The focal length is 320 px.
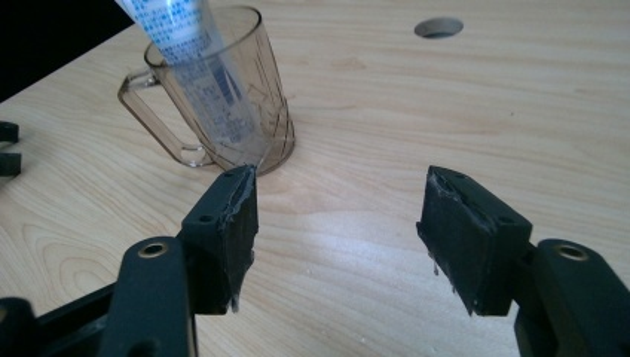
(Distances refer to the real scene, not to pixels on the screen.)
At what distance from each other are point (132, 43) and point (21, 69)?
29.7cm

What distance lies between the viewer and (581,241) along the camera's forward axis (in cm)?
16.6

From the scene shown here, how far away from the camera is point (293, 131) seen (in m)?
0.26

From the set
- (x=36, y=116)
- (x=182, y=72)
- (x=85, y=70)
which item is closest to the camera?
(x=182, y=72)

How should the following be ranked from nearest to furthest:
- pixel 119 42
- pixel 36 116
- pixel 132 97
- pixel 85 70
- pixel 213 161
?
pixel 132 97 < pixel 213 161 < pixel 36 116 < pixel 85 70 < pixel 119 42

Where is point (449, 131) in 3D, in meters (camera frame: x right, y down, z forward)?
(0.100, -0.035, 0.239)

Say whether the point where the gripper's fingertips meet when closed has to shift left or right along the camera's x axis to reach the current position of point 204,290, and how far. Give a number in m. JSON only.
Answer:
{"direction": "left", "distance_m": 0.034}

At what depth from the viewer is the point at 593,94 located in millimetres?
233

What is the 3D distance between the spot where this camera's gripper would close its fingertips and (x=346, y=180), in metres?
0.12

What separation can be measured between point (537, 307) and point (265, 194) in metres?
0.19

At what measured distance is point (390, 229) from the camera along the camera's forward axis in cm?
19.5

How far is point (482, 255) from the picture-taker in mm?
72

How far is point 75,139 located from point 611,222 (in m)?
0.47

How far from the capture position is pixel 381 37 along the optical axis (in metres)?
0.36

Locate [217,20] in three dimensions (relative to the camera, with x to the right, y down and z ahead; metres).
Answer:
(-0.068, -0.112, 0.227)

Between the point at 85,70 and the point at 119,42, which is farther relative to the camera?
the point at 119,42

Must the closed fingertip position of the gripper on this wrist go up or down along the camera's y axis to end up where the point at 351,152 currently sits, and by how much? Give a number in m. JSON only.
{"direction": "up", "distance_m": 0.026}

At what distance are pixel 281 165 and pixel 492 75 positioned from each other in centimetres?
19.4

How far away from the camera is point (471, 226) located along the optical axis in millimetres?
76

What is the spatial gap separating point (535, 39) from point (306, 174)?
248 millimetres

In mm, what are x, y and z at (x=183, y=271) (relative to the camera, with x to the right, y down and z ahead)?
(-24, 17, 60)

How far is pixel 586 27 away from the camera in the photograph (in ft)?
0.95

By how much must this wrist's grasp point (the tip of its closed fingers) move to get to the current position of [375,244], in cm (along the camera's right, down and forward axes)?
(2.7, 3.3, 7.8)

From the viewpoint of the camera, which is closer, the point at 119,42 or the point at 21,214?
the point at 21,214

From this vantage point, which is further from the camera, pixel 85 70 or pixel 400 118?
pixel 85 70

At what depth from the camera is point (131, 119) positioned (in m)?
0.35

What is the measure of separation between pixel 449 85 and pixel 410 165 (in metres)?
0.10
